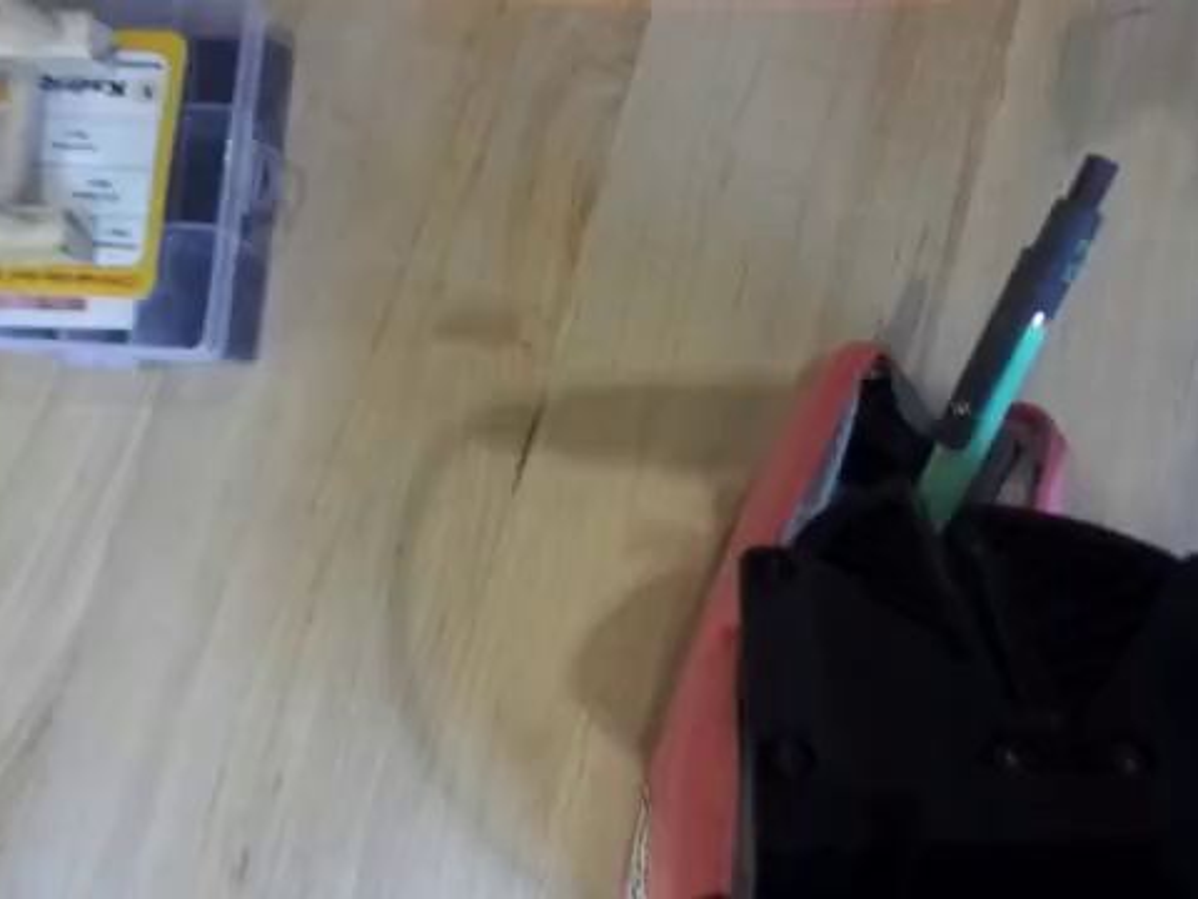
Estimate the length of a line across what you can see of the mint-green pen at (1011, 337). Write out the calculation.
True size ≈ 1.3 cm
Opposite edges: (986, 325), (1040, 351)
Size in the image = √((1040 − 986)² + (351 − 325)²) = 60 px
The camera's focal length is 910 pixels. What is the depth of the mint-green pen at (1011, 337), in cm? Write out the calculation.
Depth = focal length × true size ÷ size in the image = 910 × 1.3 ÷ 60 = 19.7 cm
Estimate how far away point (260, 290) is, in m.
0.34
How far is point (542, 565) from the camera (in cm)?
32.8
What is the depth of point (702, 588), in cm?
32.7
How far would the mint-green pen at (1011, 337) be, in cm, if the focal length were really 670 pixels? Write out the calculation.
Depth = focal length × true size ÷ size in the image = 670 × 1.3 ÷ 60 = 14.5 cm
